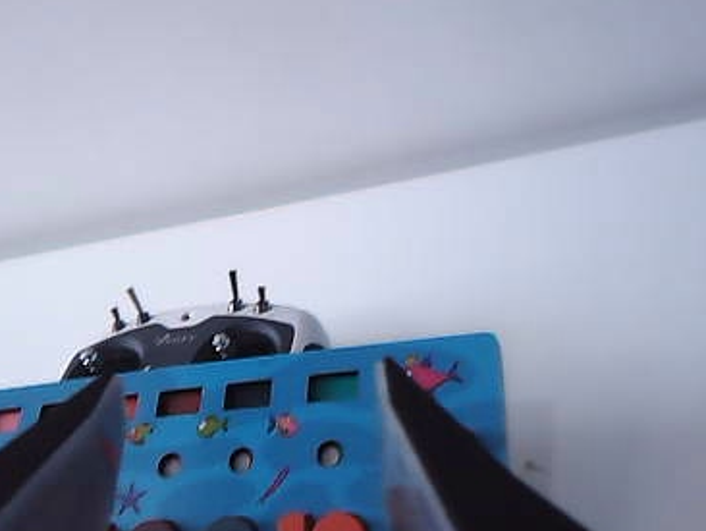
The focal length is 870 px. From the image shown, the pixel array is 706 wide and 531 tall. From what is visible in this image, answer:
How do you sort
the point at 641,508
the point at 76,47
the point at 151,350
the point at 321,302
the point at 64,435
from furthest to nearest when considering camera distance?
the point at 76,47
the point at 321,302
the point at 151,350
the point at 641,508
the point at 64,435

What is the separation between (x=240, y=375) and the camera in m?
0.441

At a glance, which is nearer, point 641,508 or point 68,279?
point 641,508

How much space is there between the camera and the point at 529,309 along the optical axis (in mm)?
528

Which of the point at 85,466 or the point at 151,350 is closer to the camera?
the point at 85,466

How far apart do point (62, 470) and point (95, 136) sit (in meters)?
0.663

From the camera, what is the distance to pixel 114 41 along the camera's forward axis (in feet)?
2.136

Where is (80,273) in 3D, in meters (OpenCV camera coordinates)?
(-0.232, 0.007, 0.733)

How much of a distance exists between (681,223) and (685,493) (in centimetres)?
20.1

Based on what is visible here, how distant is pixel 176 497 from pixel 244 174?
0.371 meters

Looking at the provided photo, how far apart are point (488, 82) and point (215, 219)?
256 millimetres

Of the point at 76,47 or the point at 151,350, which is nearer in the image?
the point at 151,350

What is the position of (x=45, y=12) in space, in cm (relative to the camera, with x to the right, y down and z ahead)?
(-22.9, -18.8, 63.6)

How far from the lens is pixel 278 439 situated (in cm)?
41.5

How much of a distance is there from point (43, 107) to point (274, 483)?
433 mm

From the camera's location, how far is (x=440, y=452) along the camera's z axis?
0.101 meters

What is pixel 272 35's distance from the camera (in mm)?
640

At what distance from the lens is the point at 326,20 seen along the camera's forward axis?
0.629 meters

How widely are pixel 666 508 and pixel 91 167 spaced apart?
536mm

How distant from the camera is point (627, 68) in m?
0.640

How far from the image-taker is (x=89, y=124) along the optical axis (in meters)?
0.711

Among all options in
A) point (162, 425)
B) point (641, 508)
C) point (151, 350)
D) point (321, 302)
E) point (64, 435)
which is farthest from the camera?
point (321, 302)

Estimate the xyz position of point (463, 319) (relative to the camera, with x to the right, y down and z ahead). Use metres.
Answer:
(0.067, 0.033, 0.539)
